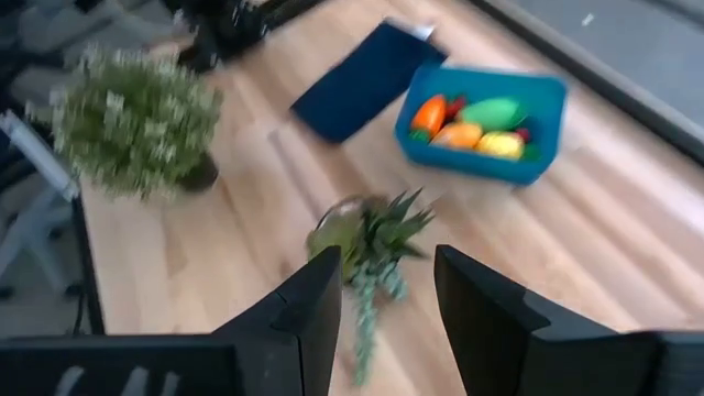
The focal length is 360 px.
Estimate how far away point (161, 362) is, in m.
0.04
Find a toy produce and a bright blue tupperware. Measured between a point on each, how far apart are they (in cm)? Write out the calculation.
Toy produce: at (497, 113), depth ≈ 45.1 cm
Bright blue tupperware: at (539, 91), depth ≈ 44.8 cm
Gap in the image plane ≈ 5.9 cm
Depth gap = 45.1 - 44.8 = 0.3 cm
Total distance = √(gap in the image plane² + depth gap²) = √(5.9² + 0.3²) = 5.9 cm
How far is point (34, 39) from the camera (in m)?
2.61
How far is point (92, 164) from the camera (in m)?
0.39
